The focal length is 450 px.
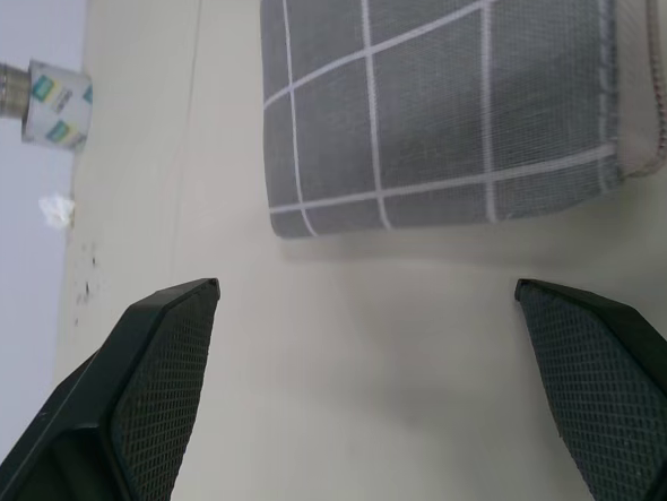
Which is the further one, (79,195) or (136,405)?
(79,195)

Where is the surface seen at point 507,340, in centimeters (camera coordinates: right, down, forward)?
(3.9, 2.0, 10.0)

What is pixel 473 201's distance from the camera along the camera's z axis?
3.76 inches

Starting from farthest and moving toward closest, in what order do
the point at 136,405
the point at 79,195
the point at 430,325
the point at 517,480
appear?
the point at 79,195, the point at 430,325, the point at 517,480, the point at 136,405

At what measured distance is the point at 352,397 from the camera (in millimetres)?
137

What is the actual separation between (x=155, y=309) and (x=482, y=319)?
72mm

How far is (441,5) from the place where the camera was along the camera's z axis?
9.6 cm

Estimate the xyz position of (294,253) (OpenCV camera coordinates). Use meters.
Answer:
(-0.015, 0.001, 0.170)

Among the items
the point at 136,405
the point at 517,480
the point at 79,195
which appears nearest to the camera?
the point at 136,405

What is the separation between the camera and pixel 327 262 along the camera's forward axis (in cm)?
15.4

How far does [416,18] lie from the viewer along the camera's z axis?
101mm

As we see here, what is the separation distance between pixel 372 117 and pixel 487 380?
0.228ft

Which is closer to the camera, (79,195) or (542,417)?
(542,417)

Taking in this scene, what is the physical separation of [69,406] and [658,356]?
0.08 metres

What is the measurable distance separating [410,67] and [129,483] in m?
0.10

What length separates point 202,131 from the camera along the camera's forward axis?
0.25m

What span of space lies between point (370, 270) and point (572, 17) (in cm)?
8.2

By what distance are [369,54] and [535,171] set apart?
5.5 cm

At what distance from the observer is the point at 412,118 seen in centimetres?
10.3

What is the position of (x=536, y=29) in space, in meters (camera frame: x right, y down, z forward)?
(0.036, -0.039, 0.079)

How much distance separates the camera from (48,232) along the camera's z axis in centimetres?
55.7

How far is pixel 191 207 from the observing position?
254 mm

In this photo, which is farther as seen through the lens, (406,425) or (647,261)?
(406,425)
